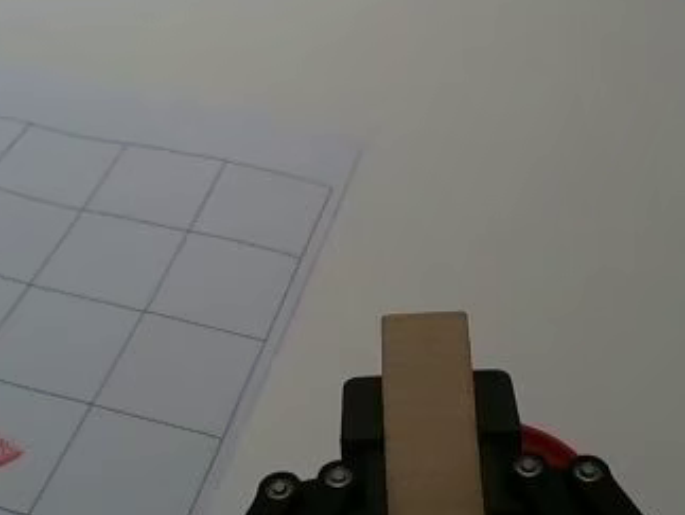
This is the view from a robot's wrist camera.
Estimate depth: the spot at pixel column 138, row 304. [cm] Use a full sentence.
From the viewpoint of this photo, the spot at pixel column 138, row 304 is 27.8 cm away.
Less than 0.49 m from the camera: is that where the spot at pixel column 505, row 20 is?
yes
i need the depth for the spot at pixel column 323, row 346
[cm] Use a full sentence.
Relative to the camera, the spot at pixel column 323, row 346 sits at a depth of 27.1 cm.
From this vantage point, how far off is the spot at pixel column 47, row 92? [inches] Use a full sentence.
From the viewpoint of this photo, the spot at pixel column 47, row 92 is 13.3 in away.
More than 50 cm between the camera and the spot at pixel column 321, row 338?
no
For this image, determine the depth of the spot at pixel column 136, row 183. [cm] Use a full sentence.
Along the camera's viewing axis, the spot at pixel column 136, row 183 is 31.0 cm out.
